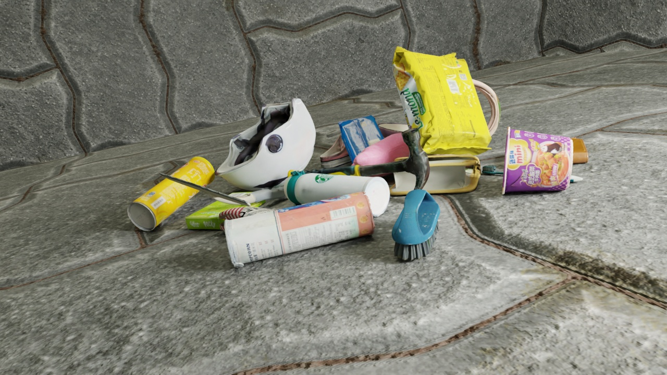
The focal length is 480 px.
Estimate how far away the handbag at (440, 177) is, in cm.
93.2
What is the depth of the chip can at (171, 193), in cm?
103.8
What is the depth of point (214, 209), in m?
0.955
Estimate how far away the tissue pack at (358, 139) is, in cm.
115.1
